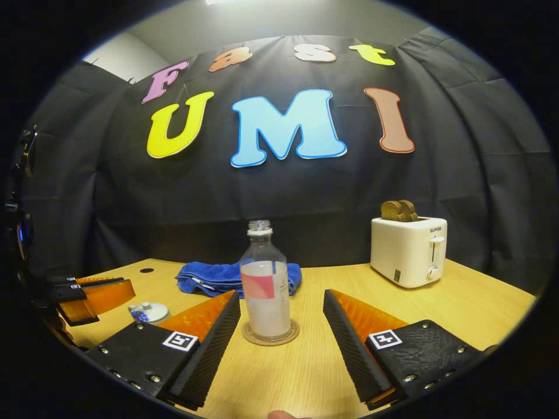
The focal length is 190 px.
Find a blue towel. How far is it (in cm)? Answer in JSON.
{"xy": [213, 278], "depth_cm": 42.2}
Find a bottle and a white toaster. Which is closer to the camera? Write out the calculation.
Bottle: pixel (263, 262), depth ~ 20.9 cm
White toaster: pixel (408, 243), depth ~ 30.5 cm
Compare the depths: 20.9 < 30.5
Closer: bottle
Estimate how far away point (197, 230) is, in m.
0.61
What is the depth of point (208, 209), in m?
0.59
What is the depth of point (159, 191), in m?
0.62
